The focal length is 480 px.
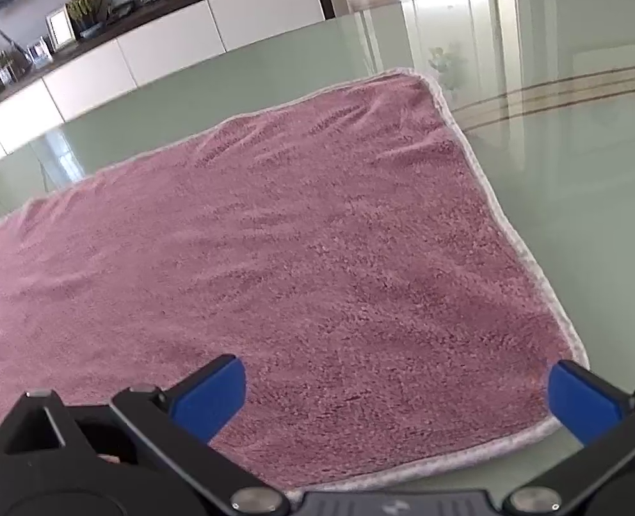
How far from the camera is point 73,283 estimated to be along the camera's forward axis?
31.3 cm

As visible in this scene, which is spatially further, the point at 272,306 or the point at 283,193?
the point at 283,193

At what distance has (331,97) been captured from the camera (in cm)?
38.1

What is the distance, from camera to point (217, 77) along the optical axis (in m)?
0.511

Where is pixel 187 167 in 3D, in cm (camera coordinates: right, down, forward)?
(-10.6, -7.2, 37.1)

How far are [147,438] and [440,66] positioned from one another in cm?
39.3

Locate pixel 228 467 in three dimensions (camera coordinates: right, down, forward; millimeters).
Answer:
(-14, 31, 66)

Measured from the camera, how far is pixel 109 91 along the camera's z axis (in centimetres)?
165.8

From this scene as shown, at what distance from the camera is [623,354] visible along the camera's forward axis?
0.537 ft

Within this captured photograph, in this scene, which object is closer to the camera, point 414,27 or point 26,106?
point 414,27

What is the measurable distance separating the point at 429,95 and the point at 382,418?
0.832 ft

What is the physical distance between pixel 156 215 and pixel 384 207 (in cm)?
17.1

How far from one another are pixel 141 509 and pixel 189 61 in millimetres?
1777

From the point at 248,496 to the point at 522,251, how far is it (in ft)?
0.616

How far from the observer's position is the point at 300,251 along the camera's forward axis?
0.851ft

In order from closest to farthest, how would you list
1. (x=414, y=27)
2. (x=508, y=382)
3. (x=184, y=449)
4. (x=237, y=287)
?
(x=184, y=449), (x=508, y=382), (x=237, y=287), (x=414, y=27)

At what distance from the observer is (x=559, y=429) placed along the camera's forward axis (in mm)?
153

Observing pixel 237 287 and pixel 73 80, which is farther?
pixel 73 80

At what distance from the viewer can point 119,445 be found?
8.2cm

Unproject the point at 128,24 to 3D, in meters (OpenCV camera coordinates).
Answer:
(-0.729, -0.843, 1.514)

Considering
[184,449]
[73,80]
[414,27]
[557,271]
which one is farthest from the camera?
[73,80]

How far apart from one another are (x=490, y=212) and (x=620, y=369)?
4.22 inches

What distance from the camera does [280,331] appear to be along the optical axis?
223 mm
